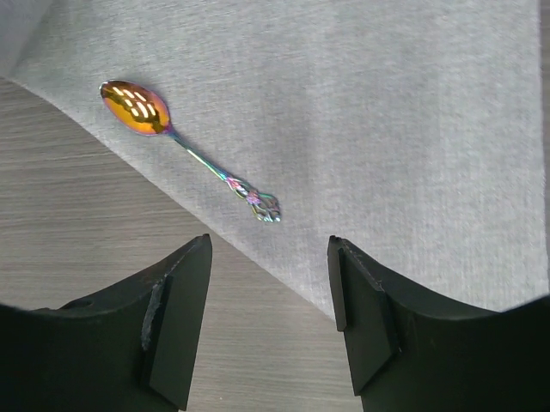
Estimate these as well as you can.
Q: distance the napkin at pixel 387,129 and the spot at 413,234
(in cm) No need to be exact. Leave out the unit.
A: 8
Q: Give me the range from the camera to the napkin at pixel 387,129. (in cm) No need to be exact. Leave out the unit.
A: 24
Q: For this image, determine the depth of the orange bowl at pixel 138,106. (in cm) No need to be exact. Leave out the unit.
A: 25
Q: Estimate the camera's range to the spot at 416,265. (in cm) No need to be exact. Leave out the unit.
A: 25
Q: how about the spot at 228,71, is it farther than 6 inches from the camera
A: yes
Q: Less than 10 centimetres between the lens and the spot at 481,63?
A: no
